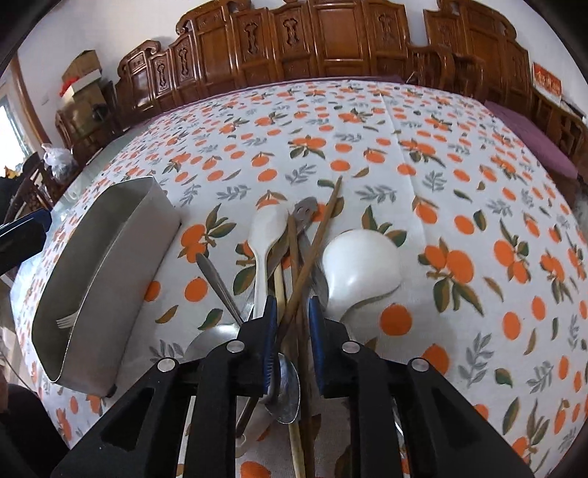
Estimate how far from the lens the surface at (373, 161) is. 21.8 centimetres.
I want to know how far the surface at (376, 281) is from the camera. 12.5 centimetres or so.
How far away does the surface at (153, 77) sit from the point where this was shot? Around 103.4 centimetres.
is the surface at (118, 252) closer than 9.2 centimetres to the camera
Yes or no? no
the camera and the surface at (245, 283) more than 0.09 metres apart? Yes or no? yes
